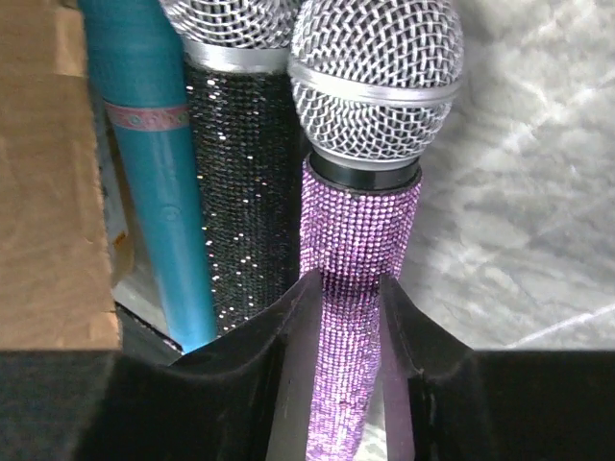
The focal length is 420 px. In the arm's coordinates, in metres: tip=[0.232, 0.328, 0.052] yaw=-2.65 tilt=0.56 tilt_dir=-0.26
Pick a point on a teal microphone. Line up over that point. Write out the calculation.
Teal microphone: pixel (159, 191)
Going straight down, the gripper lands at: (349, 280)
Error right in the picture ~ -0.090 m
Error up in the picture ~ 0.019 m
Picture right, in the arm's axes = (cos(yaw), sin(yaw)) = (cos(-2.65), sin(-2.65)) = (-0.882, -0.472)
Picture up, in the arm's axes = (-sin(yaw), cos(yaw)) = (0.472, -0.882)
Move = error right * picture right + error up * picture up = -0.090 * (-0.882, -0.472) + 0.019 * (0.472, -0.882) = (0.088, 0.026) m
Target = tip + move = (0.232, 0.328) + (0.088, 0.026) = (0.320, 0.354) m
Length of the move = sqrt(0.088**2 + 0.026**2) = 0.092 m
Already lined up (within 0.02 m)? 0.092 >= 0.02, so no
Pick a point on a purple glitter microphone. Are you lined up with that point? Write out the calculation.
Purple glitter microphone: pixel (359, 221)
Going straight down, the gripper lands at: (349, 280)
Error right in the picture ~ 0.005 m
Error up in the picture ~ 0.026 m
Picture right, in the arm's axes = (cos(yaw), sin(yaw)) = (cos(-2.65), sin(-2.65)) = (-0.882, -0.472)
Picture up, in the arm's axes = (-sin(yaw), cos(yaw)) = (0.472, -0.882)
Move = error right * picture right + error up * picture up = 0.005 * (-0.882, -0.472) + 0.026 * (0.472, -0.882) = (0.008, -0.025) m
Target = tip + move = (0.232, 0.328) + (0.008, -0.025) = (0.240, 0.303) m
Length of the move = sqrt(0.008**2 + (-0.025)**2) = 0.026 m
Lined up (within 0.02 m)? 0.026 >= 0.02, so no
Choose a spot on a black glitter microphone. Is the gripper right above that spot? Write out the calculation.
Black glitter microphone: pixel (243, 221)
Going straight down, the gripper lands at: (349, 280)
Error right in the picture ~ -0.046 m
Error up in the picture ~ 0.014 m
Picture right, in the arm's axes = (cos(yaw), sin(yaw)) = (cos(-2.65), sin(-2.65)) = (-0.882, -0.472)
Picture up, in the arm's axes = (-sin(yaw), cos(yaw)) = (0.472, -0.882)
Move = error right * picture right + error up * picture up = -0.046 * (-0.882, -0.472) + 0.014 * (0.472, -0.882) = (0.047, 0.009) m
Target = tip + move = (0.232, 0.328) + (0.047, 0.009) = (0.279, 0.337) m
Length of the move = sqrt(0.047**2 + 0.009**2) = 0.048 m
Lined up (within 0.02 m)? 0.048 >= 0.02, so no
